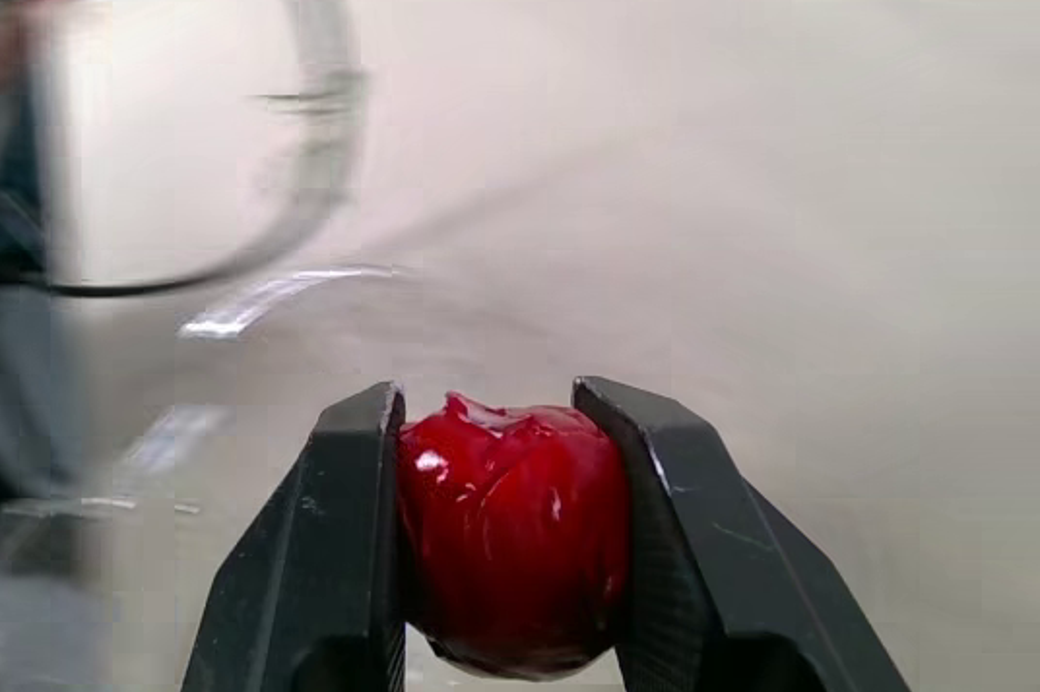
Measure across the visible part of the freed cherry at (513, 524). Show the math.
Actual size ≈ 2.7 cm
Edges: (513, 408), (513, 677)
Size in the image = 677 − 408 = 269 px
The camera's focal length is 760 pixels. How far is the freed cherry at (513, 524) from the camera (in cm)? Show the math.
Depth = focal length × actual size ÷ size in the image = 760 × 2.7 ÷ 269 = 7.6 cm
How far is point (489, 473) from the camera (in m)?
0.073
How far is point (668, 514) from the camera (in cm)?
6.6
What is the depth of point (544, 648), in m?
0.071
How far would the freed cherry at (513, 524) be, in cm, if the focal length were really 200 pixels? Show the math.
Depth = focal length × actual size ÷ size in the image = 200 × 2.7 ÷ 269 = 2.0 cm
